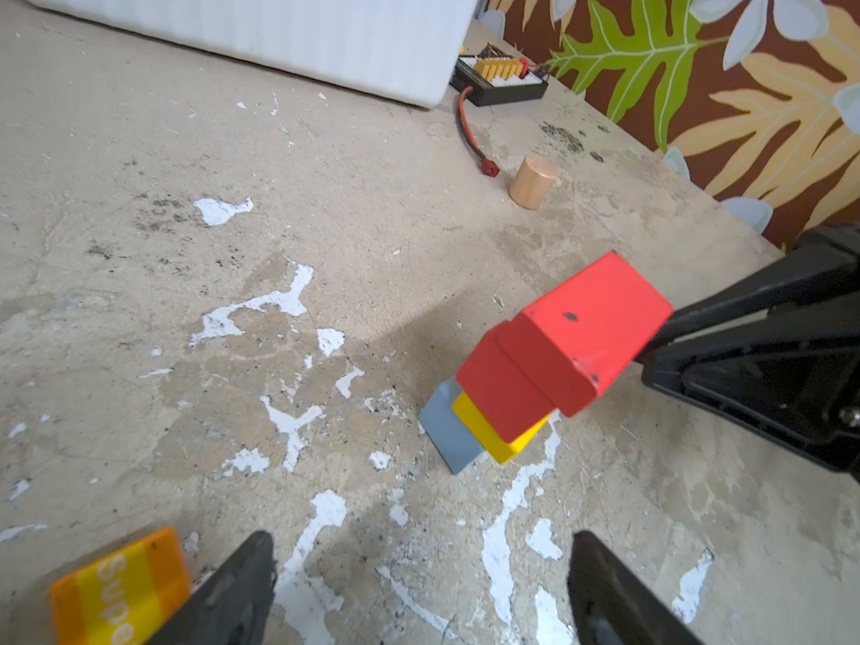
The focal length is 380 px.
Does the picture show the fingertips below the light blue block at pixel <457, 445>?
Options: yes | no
yes
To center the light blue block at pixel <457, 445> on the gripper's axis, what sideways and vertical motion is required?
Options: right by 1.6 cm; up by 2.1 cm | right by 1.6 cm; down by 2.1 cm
right by 1.6 cm; down by 2.1 cm
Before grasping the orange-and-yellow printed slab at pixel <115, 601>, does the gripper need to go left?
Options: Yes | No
Yes
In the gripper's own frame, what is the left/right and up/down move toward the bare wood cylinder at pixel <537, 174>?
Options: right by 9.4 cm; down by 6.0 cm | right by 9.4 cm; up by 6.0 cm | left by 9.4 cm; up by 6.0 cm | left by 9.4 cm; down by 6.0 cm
right by 9.4 cm; up by 6.0 cm
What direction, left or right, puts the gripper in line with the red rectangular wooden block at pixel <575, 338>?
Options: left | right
right
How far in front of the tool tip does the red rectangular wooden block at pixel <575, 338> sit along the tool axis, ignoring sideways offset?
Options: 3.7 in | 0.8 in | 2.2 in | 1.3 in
1.3 in
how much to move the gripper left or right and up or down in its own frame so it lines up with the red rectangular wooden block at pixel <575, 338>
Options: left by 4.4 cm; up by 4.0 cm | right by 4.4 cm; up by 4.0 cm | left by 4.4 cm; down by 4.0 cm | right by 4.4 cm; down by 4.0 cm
right by 4.4 cm; up by 4.0 cm
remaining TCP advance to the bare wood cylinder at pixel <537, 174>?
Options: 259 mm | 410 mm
259 mm
